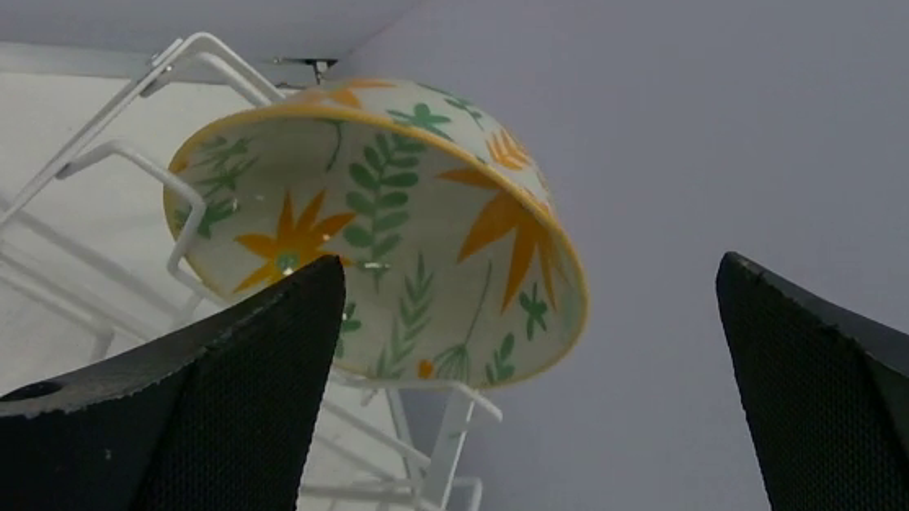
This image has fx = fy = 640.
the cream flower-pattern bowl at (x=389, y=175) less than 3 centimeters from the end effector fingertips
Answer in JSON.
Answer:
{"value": false}
